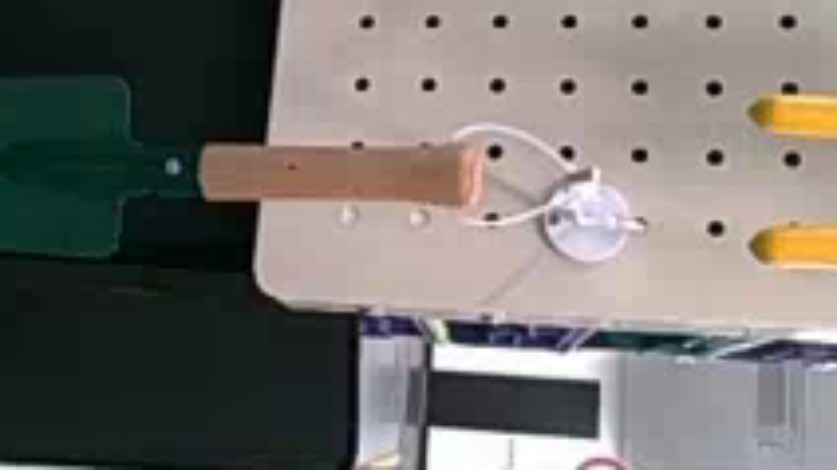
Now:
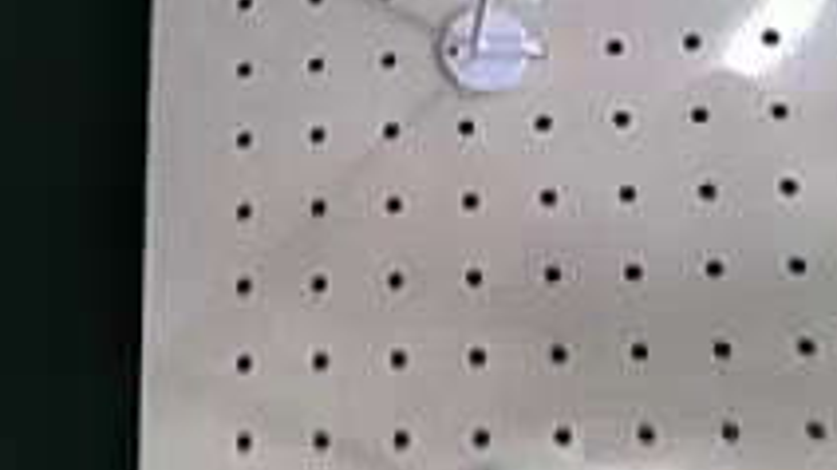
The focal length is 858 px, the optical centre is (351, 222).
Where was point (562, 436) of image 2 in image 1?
[639, 155]
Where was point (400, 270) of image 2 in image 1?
[505, 14]
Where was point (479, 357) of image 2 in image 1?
[570, 87]
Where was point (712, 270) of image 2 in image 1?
[786, 23]
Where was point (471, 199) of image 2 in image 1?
out of view
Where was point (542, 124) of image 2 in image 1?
out of view
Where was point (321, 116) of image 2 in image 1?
out of view
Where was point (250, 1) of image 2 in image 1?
out of view
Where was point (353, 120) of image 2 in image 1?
out of view
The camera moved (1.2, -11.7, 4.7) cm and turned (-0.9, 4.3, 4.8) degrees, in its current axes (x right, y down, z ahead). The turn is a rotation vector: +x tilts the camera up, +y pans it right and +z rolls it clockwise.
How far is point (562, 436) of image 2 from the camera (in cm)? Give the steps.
Match in image 1: (639, 155)
Lens distortion: small
With the camera's turn undone = (639, 155) rotated by (0.9, -4.3, -4.8) degrees = (562, 122)
Parallax in y = 122 - 436 = -314 px
Pixels from centre = 122 - 222 = -100 px
Depth = (focal length · move down - pixels from centre · move ahead) / parallax = (858 · (-11.7) - (-100) · 4.7) / (-314) = (-10038.6 - (-470)) / (-314) = -9568.6 / (-314) = 30.5 cm
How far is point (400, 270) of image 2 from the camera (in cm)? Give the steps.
Match in image 1: (505, 14)
Lens distortion: small
With the camera's turn undone = (505, 14) rotated by (0.9, -4.3, -4.8) degrees = (422, -8)
Parallax in y = -8 - 270 = -278 px
Pixels from centre = -8 - 222 = -230 px
Depth = (focal length · move down - pixels from centre · move ahead) / parallax = (858 · (-11.7) - (-230) · 4.7) / (-278) = (-10038.6 - (-1081)) / (-278) = -8957.6 / (-278) = 32.2 cm
